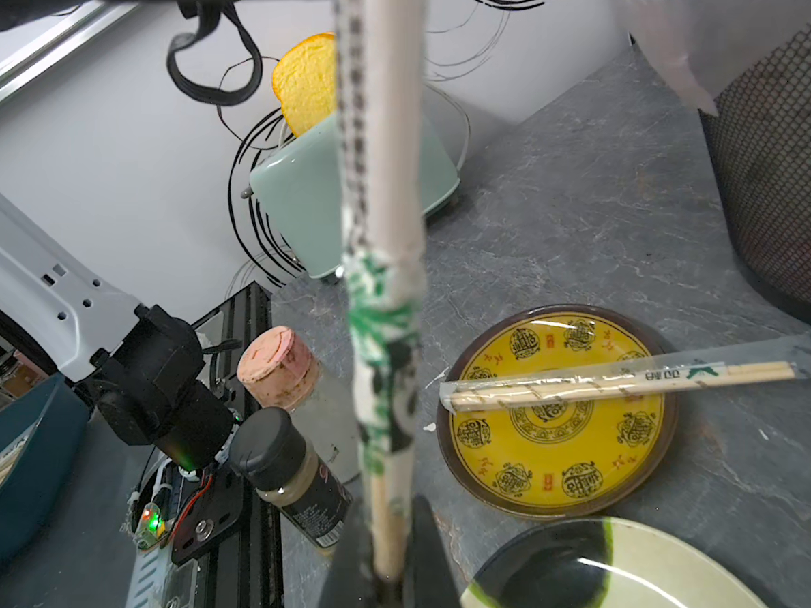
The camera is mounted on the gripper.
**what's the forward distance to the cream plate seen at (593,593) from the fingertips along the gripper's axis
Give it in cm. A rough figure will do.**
about 7 centimeters

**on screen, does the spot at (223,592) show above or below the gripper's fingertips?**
below

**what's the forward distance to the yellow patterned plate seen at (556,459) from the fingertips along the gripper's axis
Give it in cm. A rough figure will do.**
about 13 centimeters

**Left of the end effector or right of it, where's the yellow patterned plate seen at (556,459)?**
right

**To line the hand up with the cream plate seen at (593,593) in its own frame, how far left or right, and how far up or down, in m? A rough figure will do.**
right 0.10 meters, down 0.14 meters

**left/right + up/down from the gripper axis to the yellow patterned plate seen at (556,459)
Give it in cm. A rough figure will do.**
right 10 centimeters, down 13 centimeters

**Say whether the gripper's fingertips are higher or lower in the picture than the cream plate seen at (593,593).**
higher

